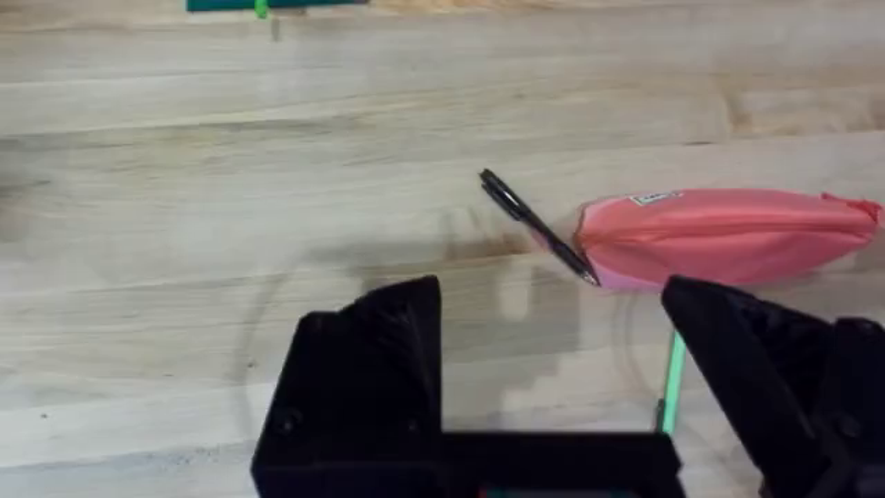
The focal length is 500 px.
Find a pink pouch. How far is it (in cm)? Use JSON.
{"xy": [726, 235], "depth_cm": 38.4}
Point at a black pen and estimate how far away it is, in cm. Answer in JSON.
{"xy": [505, 198], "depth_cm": 44.9}
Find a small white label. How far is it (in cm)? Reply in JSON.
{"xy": [643, 199], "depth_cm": 42.5}
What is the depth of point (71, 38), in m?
0.441
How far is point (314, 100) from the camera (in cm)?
45.3
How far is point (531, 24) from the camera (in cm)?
47.3
